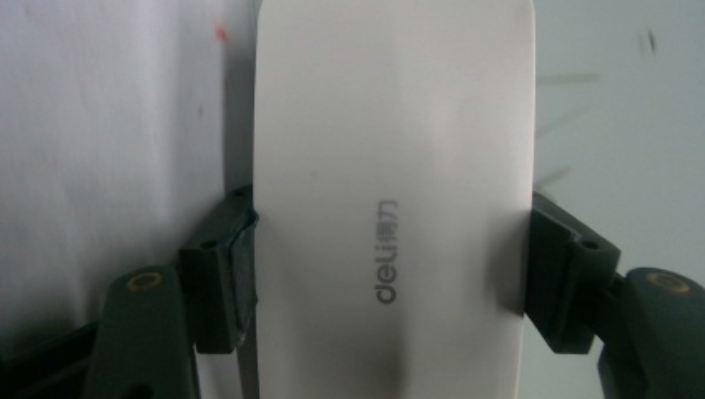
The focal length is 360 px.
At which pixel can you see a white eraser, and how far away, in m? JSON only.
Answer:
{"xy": [391, 167], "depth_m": 0.083}

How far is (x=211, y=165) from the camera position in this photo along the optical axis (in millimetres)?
89

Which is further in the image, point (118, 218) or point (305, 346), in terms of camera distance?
point (305, 346)

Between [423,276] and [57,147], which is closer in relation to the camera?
[57,147]

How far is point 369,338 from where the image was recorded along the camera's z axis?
0.087m

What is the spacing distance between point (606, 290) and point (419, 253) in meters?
0.038

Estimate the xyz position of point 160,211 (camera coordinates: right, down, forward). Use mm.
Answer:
(-40, 2, 76)

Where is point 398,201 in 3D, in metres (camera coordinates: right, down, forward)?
(0.011, 0.000, 0.083)

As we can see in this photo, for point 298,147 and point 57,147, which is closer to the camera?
point 57,147

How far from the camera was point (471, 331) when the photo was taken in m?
0.086

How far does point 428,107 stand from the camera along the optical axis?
0.082 m

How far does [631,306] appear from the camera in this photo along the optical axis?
63mm

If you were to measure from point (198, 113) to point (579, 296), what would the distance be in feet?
0.308

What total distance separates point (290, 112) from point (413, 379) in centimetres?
7.1

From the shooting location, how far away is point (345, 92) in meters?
0.083

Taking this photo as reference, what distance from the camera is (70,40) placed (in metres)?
0.063

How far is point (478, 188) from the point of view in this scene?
0.273 ft

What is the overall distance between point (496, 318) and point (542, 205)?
30 millimetres
